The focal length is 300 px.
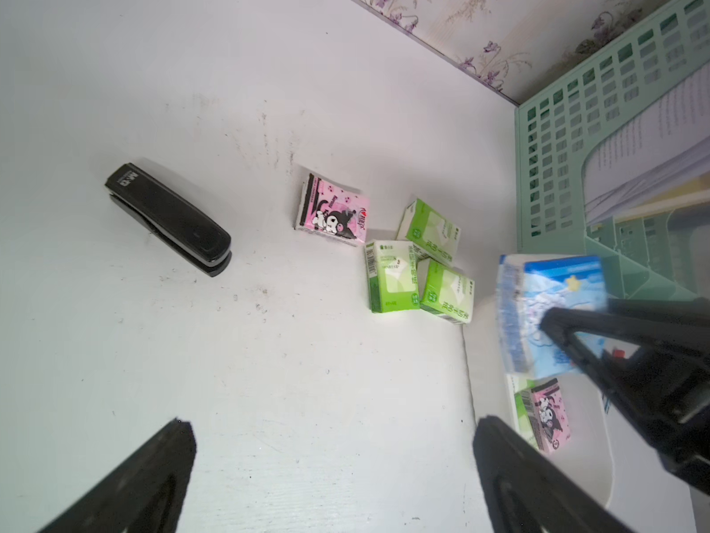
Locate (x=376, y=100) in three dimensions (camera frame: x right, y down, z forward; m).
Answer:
(0.027, -0.210, 0.403)

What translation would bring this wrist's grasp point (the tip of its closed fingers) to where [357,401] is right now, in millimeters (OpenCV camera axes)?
(8, 81, 215)

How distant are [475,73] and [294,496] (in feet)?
2.145

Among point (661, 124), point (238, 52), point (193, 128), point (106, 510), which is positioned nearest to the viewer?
point (106, 510)

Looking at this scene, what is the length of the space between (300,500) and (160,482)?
0.241 meters

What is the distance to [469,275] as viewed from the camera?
1.389ft

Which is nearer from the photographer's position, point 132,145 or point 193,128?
point 132,145

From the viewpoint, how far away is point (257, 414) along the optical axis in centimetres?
26.4

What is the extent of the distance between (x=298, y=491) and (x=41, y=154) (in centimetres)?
34.3

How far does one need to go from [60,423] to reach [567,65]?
2.588ft

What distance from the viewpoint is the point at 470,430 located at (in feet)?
1.228

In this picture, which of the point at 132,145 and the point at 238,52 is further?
the point at 238,52

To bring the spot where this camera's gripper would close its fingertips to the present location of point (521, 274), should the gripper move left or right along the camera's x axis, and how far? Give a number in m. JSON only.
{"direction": "right", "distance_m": 0.106}

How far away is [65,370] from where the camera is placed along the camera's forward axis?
209 mm

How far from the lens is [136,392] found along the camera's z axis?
22.6 cm

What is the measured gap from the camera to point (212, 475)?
0.241 metres

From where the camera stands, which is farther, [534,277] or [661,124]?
[661,124]

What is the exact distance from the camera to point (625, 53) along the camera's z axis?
0.418 metres

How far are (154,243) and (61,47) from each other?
18.0 cm

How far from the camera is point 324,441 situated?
288mm

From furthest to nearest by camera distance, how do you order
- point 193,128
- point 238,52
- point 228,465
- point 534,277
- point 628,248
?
1. point 628,248
2. point 238,52
3. point 193,128
4. point 228,465
5. point 534,277

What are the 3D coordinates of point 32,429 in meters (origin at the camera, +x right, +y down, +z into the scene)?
(-0.225, 0.107, 0.196)

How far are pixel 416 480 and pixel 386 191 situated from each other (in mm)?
310

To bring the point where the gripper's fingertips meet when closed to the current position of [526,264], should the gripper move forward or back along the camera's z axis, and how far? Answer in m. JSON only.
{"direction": "forward", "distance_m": 0.092}

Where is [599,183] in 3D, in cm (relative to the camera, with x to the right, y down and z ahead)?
(31.4, -10.1, 40.5)

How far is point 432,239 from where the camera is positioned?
36.3 centimetres

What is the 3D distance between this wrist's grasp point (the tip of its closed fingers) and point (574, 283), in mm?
170
